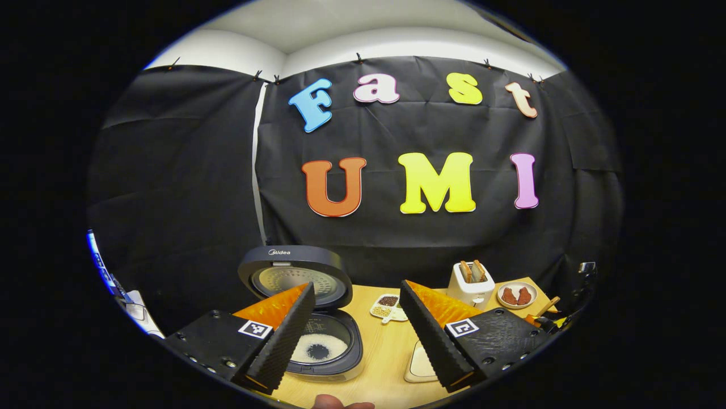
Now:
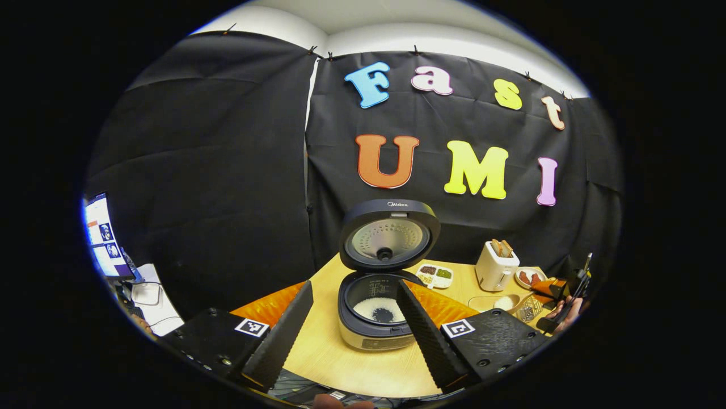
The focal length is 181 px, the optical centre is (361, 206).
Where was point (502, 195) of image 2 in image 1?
[471, 207]
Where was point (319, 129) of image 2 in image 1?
[267, 160]
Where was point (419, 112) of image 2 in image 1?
[364, 127]
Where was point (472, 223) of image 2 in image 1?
[438, 243]
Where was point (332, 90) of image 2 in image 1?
[277, 116]
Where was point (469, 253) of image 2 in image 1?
[441, 273]
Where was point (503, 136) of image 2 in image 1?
[464, 137]
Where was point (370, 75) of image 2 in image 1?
[312, 94]
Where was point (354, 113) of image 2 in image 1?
[299, 139]
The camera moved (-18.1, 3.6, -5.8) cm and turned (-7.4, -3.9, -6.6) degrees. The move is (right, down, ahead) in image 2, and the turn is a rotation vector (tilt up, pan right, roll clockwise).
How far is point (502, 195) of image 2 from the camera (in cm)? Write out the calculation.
Same point in image 1: (471, 207)
Lens distortion: too large to triangulate
Depth ≈ 69.8 cm
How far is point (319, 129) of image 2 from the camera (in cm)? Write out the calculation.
Same point in image 1: (267, 160)
Lens distortion: too large to triangulate
Depth ≈ 93.2 cm
